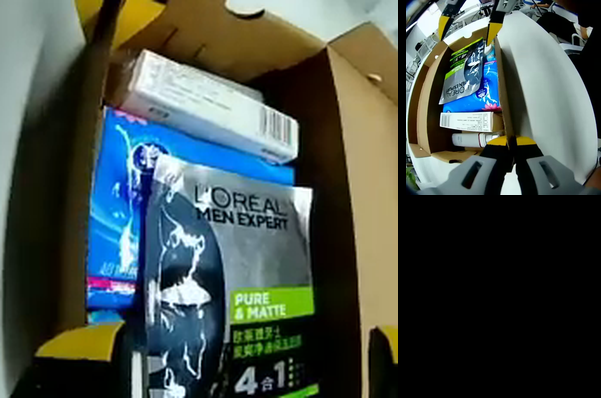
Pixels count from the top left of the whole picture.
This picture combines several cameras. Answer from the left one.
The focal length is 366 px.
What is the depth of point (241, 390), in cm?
16.5
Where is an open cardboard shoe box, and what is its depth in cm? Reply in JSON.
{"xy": [357, 177], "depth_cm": 23.3}
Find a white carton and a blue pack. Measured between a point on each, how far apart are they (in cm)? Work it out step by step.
White carton: at (210, 106), depth: about 20.7 cm
Blue pack: at (120, 220), depth: about 16.2 cm
Offset across the image: about 7.1 cm
Depth offset = 20.7 - 16.2 = 4.5 cm
Straight-line distance = sqrt(offset across the image^2 + depth offset^2) = sqrt(7.1^2 + 4.5^2) = 8.4 cm
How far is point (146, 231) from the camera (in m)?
0.16
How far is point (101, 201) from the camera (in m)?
0.16
